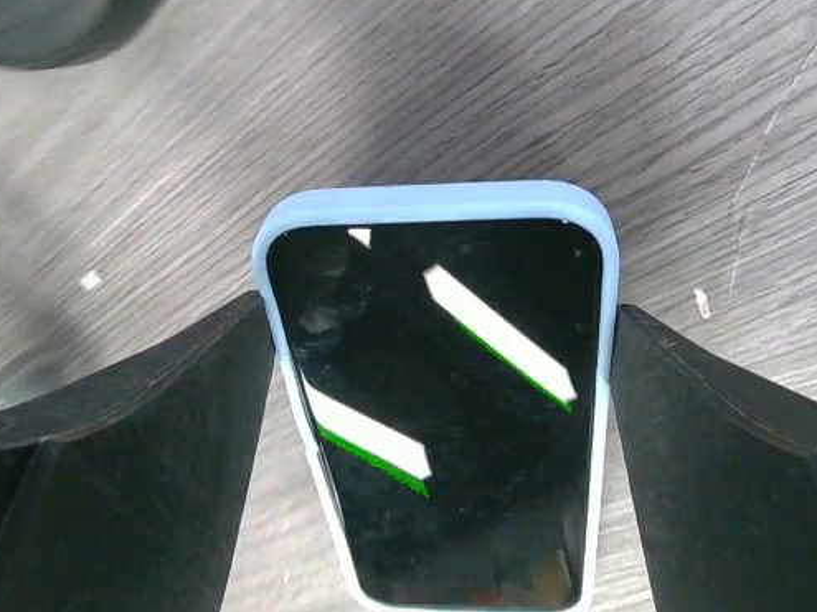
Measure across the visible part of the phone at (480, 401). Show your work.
Actual span ~ 7.2 cm
Opposite edges: (291, 401), (608, 401)
Apparent span = 608 - 291 = 317 px
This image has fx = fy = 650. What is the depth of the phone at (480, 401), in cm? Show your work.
Depth = focal length * actual span / apparent span = 650 * 7.2 / 317 = 14.8 cm
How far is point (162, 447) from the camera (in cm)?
9.2
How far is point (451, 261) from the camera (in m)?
0.13
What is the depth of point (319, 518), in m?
0.23
